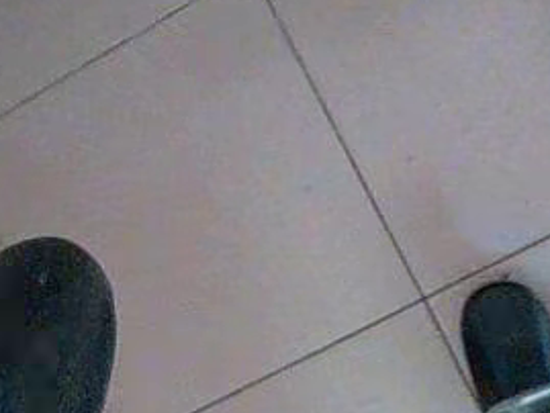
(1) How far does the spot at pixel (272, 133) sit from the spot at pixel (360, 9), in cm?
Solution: 11.7 cm.
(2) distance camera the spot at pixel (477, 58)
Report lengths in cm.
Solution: 63.1 cm.
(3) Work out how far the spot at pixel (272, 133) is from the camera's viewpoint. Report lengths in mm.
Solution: 665 mm.
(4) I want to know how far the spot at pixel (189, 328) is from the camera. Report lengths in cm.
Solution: 68.4 cm.
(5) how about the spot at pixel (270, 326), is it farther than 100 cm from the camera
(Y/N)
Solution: N.
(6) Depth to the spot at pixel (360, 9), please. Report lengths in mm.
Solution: 647 mm.
